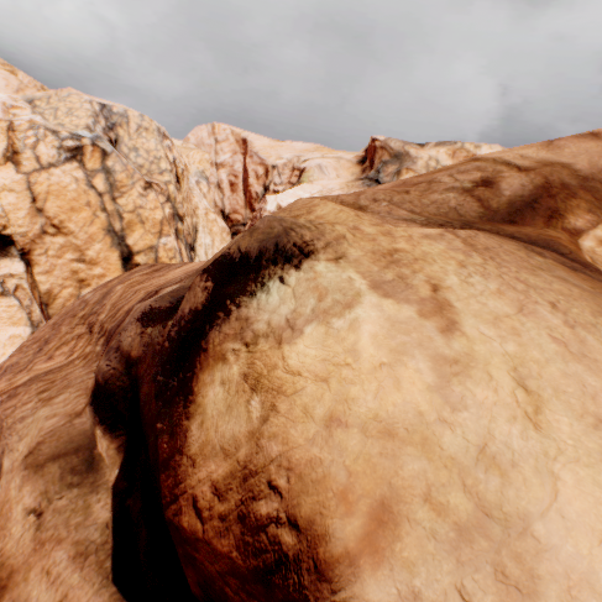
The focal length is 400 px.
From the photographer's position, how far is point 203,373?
206 cm

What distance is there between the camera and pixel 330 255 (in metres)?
2.29

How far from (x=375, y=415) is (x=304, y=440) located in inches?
11.4

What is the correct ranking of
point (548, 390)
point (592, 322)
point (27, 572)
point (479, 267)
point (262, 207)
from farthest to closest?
point (262, 207), point (27, 572), point (479, 267), point (592, 322), point (548, 390)

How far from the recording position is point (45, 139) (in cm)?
2445

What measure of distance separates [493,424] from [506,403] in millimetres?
130

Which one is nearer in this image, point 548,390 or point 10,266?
point 548,390

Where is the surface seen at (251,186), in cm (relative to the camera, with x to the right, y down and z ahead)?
(-557, -1292, 4386)

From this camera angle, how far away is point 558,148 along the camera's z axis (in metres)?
5.70

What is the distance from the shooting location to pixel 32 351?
741cm

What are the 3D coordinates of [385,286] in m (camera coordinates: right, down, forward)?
(0.44, -0.08, 2.07)

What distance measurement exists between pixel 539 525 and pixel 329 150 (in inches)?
1873

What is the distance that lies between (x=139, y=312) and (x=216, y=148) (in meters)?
47.8

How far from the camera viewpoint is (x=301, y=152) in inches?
1746

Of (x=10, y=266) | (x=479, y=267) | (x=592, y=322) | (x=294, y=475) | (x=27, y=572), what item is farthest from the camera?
(x=10, y=266)

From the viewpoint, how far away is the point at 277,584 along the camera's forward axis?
1.29 meters

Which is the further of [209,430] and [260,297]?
[260,297]

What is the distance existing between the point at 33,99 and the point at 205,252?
18873 millimetres

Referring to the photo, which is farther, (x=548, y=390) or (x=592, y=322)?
(x=592, y=322)

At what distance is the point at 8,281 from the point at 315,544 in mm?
26955

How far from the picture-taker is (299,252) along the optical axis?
2.22 metres

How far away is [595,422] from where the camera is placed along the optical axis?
1.52 metres

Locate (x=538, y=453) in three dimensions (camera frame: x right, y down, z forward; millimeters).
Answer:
(816, 522, 1401)
